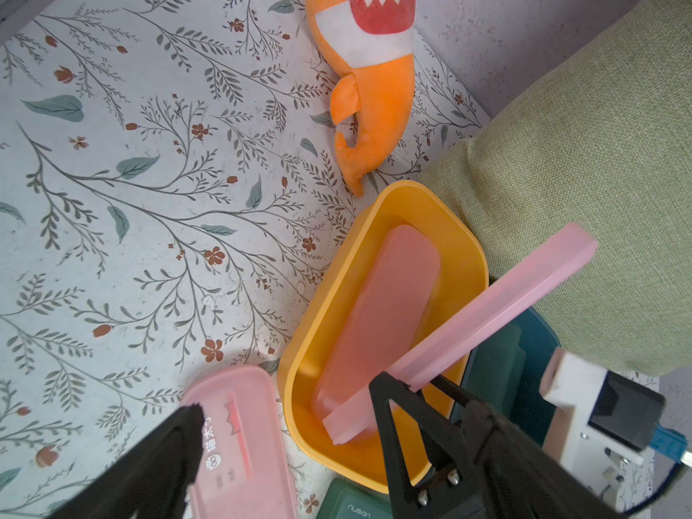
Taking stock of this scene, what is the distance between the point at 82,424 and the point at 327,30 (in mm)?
351

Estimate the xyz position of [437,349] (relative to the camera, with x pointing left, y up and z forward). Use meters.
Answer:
(-0.057, -0.052, 0.182)

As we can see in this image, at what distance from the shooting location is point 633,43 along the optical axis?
0.660 feet

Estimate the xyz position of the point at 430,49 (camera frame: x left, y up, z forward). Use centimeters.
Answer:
(-11.6, 27.3, 40.2)

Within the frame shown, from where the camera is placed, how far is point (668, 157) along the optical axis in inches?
8.07

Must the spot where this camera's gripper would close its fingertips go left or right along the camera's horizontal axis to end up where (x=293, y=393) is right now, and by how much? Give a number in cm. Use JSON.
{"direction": "left", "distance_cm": 4.7}

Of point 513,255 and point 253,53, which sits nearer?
point 253,53

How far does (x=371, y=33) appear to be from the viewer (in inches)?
10.10

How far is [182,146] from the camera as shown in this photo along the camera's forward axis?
0.246 metres

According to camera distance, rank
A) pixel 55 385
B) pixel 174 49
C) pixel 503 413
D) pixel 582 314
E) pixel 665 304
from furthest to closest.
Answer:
pixel 503 413
pixel 582 314
pixel 665 304
pixel 174 49
pixel 55 385

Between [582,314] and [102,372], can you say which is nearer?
[102,372]

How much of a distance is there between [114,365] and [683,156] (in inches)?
16.70

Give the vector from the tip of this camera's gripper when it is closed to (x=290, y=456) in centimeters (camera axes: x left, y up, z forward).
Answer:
(4.9, -11.9, 17.0)

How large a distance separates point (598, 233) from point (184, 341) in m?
0.360

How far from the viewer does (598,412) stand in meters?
0.154

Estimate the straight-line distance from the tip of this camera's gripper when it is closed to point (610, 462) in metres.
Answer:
0.147

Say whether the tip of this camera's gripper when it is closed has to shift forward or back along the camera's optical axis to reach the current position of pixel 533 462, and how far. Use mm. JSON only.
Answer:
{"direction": "back", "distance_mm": 23}

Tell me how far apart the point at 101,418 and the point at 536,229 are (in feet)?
1.268

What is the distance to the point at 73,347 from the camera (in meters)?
0.202

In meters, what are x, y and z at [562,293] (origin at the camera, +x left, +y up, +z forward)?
(-0.232, -0.034, 0.316)

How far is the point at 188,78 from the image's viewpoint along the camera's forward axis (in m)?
0.252

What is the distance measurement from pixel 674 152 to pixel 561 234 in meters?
0.129

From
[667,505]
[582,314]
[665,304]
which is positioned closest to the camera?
[665,304]

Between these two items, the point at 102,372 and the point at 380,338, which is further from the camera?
the point at 380,338

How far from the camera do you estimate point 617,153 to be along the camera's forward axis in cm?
21.9

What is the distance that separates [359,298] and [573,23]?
40.9cm

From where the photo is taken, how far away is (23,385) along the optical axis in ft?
0.619
